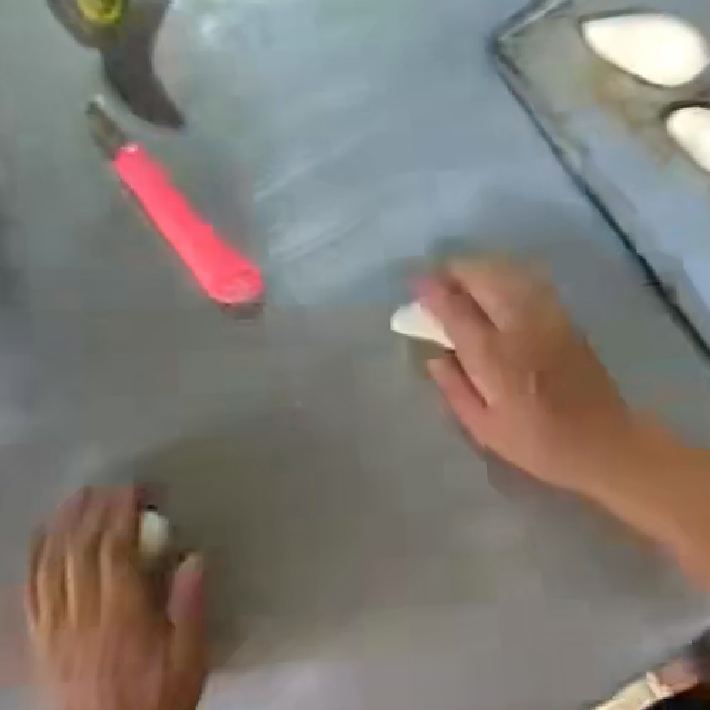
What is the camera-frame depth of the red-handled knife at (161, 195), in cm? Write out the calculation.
Opposite edges: (85, 109), (263, 298)
Real span across the view ≈ 17.9 cm
Span in pixels = √((263 − 85)² + (298 − 109)²) = 260 px
Focal length ≈ 800 px
Distance from the camera = focal length × real span / span in pixels = 800 × 17.9 / 260 = 55.1 cm
